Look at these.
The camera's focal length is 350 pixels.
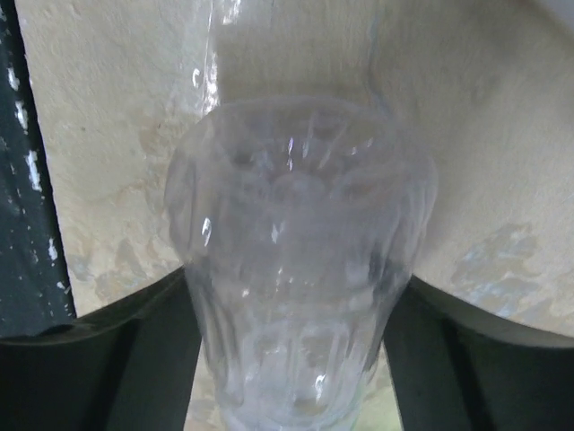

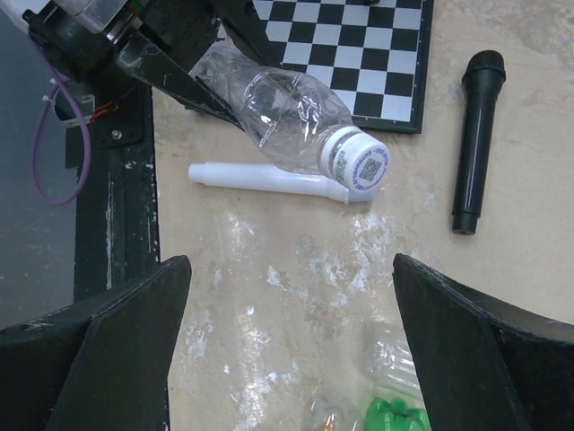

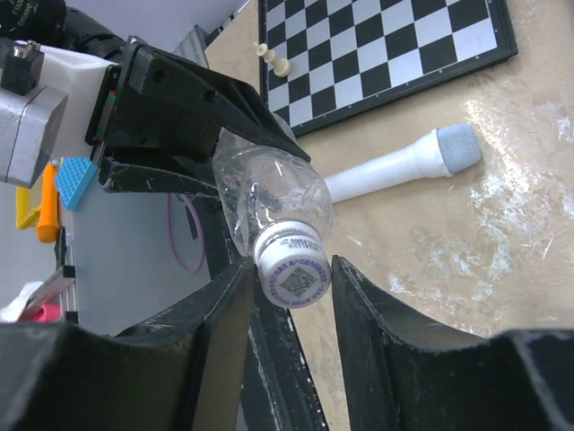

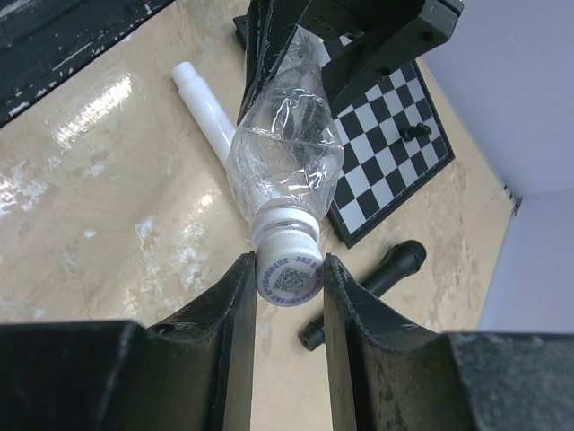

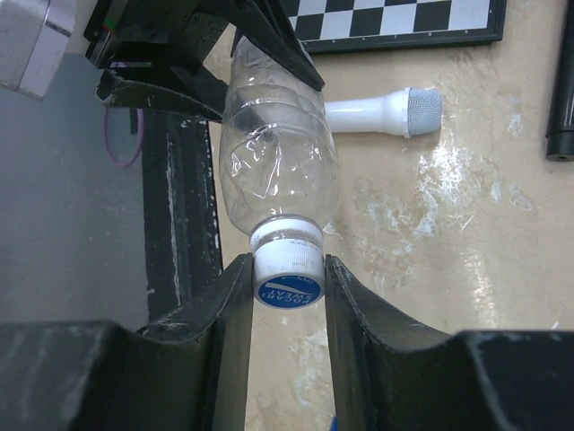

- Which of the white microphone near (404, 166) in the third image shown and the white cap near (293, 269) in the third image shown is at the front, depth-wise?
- the white cap
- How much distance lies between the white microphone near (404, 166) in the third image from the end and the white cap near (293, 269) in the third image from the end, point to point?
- 254 mm
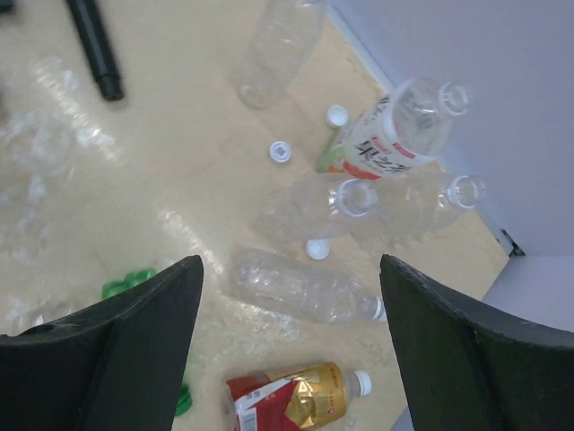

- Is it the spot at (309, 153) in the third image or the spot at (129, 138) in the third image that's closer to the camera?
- the spot at (129, 138) in the third image
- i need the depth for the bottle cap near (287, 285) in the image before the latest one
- 133 mm
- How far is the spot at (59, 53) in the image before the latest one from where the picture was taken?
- 134 mm
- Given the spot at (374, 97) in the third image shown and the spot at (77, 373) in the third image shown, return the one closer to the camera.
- the spot at (77, 373) in the third image shown
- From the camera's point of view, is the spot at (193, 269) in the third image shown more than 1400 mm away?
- no
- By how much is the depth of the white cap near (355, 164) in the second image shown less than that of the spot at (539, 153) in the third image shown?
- 146 mm
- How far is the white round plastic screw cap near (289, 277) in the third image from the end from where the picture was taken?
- 114 mm
